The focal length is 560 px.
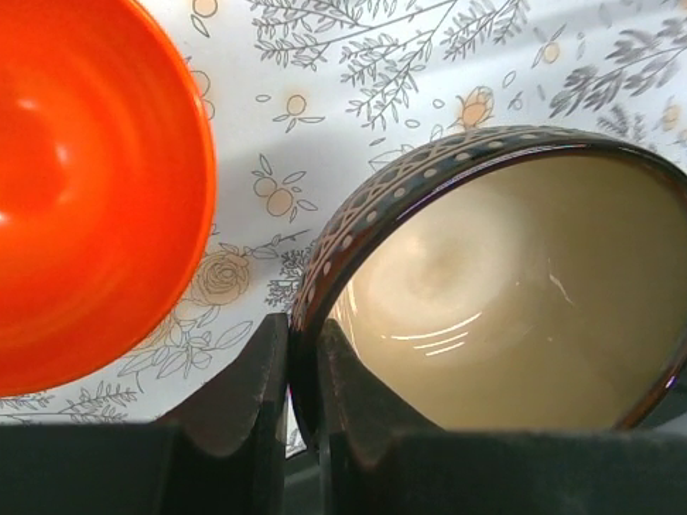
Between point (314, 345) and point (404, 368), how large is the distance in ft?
0.228

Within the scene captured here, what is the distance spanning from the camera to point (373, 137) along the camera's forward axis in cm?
25.0

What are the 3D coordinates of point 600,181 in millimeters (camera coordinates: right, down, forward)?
(65, -19, 144)

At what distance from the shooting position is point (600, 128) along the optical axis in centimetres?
30.4

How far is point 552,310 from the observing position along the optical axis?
179 millimetres

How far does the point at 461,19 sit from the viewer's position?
0.811 feet

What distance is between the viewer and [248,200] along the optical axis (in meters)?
0.236

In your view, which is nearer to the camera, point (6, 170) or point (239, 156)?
point (6, 170)

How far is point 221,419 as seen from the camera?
0.257 ft

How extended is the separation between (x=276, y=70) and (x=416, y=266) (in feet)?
0.330

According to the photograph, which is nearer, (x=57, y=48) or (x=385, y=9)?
(x=57, y=48)

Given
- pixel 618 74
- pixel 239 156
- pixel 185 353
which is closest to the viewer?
pixel 239 156

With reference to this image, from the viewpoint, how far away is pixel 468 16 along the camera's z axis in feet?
0.814

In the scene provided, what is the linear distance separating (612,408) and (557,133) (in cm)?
8.7

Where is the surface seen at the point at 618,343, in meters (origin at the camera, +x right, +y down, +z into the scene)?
(0.079, 0.025, 0.165)

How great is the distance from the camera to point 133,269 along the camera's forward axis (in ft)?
0.519

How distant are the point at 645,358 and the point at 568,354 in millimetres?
22

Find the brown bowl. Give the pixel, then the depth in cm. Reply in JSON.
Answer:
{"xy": [530, 302], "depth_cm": 18.3}
